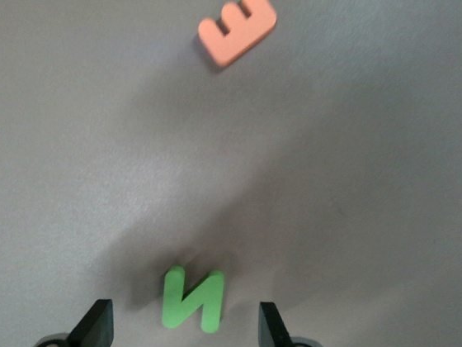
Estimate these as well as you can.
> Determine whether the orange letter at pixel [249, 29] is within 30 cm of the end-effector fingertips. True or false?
True
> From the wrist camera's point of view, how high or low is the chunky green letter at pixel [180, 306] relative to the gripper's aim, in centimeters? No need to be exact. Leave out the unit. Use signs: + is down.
-1
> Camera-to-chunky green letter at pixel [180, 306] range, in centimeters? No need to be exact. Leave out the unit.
16
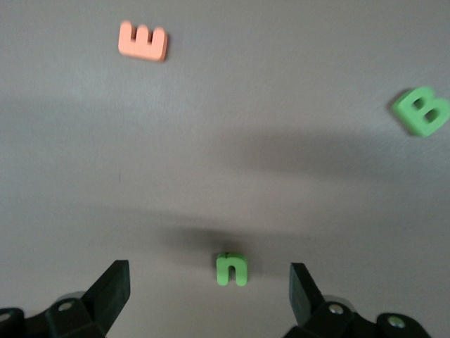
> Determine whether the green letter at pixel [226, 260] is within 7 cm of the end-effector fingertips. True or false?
True
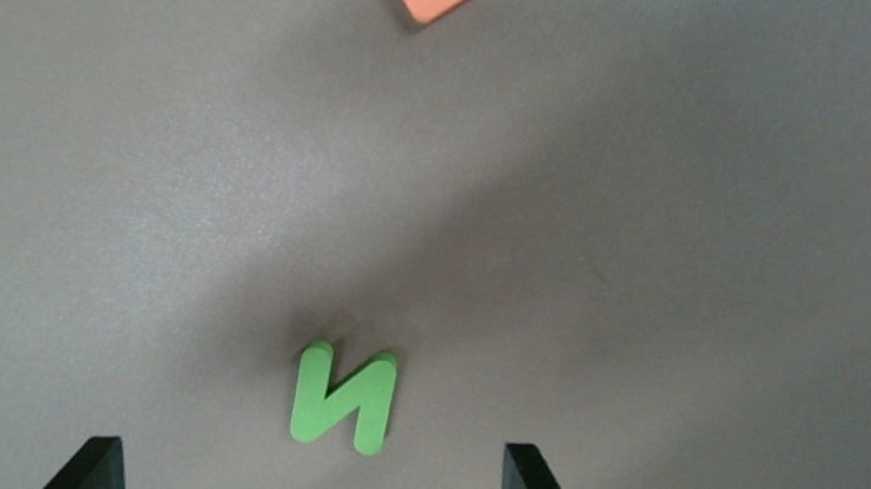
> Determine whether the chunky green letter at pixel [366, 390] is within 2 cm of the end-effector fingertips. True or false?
False
